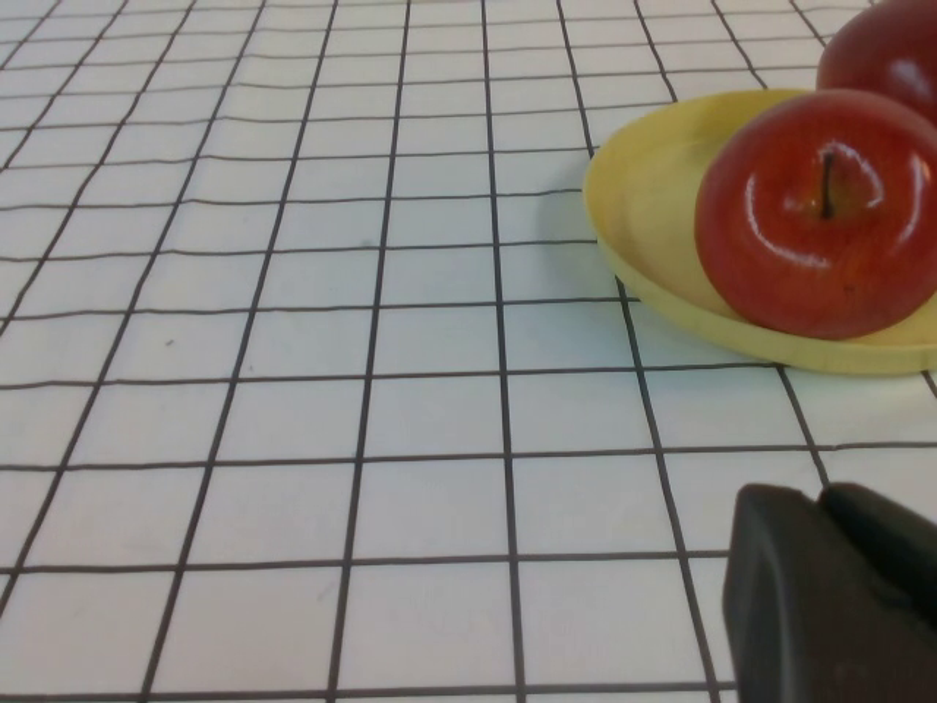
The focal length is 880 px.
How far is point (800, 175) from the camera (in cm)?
26.8
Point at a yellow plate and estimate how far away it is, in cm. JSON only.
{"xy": [646, 175], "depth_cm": 39.3}
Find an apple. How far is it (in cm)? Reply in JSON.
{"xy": [817, 198], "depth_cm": 26.6}
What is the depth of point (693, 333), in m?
0.32
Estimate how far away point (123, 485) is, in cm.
27.8
